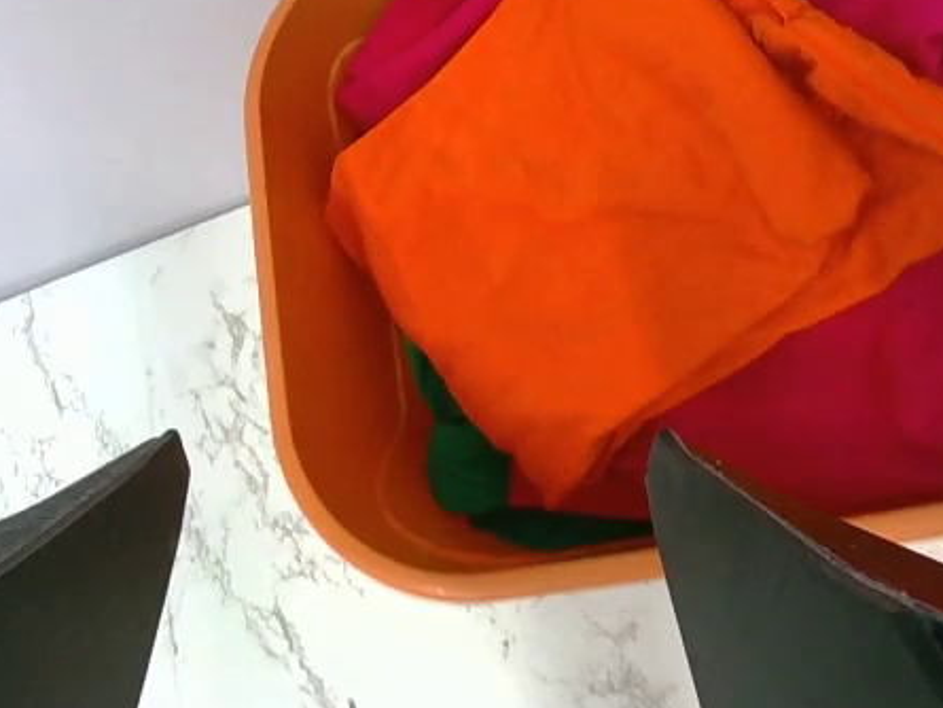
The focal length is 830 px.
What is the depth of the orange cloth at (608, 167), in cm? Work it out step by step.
Real size ≈ 18.5 cm
Opposite edges: (401, 323), (816, 11)
Apparent size = √((816 - 401)² + (323 - 11)²) = 519 px
Depth = focal length × real size / apparent size = 830 × 18.5 / 519 = 29.6 cm
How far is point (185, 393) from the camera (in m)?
0.533
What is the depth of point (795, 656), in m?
0.092
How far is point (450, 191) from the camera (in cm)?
33.0
